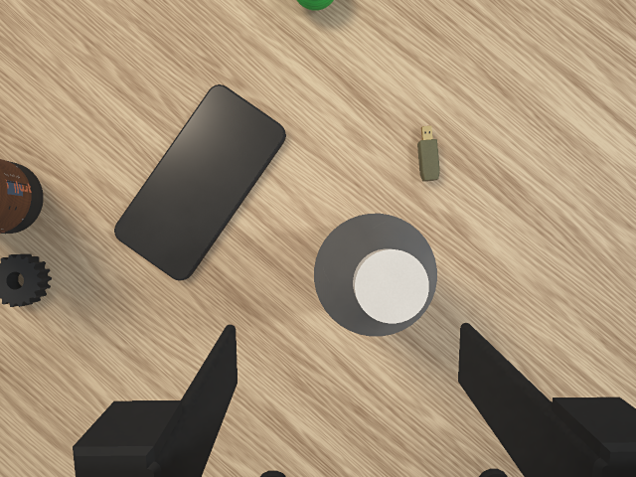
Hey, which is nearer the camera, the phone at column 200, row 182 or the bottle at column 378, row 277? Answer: the bottle
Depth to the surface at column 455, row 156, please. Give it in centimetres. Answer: 35.8 cm
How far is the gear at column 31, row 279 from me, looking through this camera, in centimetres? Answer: 35.2 cm
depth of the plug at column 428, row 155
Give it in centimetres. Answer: 34.7 cm
